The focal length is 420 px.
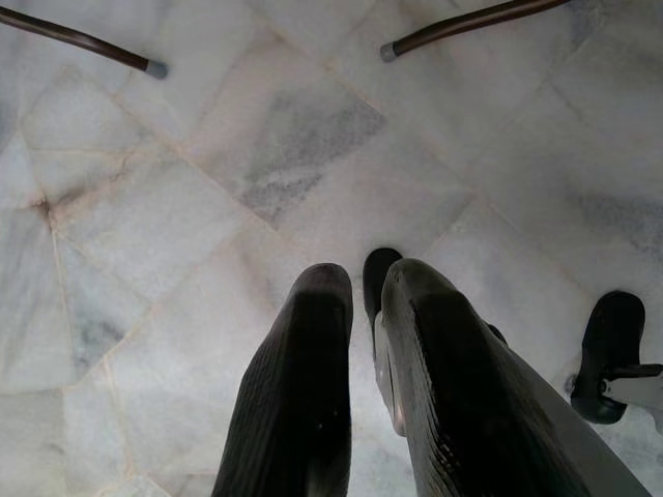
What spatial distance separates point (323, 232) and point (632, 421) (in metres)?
0.556

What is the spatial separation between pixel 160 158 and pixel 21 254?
306 mm

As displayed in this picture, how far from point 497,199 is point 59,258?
743 mm

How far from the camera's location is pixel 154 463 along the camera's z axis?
703 millimetres

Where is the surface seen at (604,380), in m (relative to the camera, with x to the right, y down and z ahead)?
(0.385, 0.191, 0.587)

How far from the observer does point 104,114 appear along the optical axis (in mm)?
715

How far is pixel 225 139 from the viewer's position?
27.13 inches

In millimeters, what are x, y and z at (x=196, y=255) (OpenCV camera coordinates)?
(-230, 15, 694)

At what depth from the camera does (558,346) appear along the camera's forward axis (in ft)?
2.093

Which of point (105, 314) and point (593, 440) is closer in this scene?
point (593, 440)

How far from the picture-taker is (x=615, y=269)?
632 millimetres

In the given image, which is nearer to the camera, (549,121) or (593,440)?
(593,440)

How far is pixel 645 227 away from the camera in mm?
629

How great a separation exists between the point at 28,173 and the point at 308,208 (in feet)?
1.656

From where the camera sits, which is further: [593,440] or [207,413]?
[207,413]

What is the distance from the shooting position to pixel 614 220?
63.3 centimetres

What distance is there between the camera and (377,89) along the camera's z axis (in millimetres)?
663

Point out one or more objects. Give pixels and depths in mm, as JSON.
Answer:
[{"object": "pale tiled floor", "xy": [208, 208], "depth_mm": 692}]
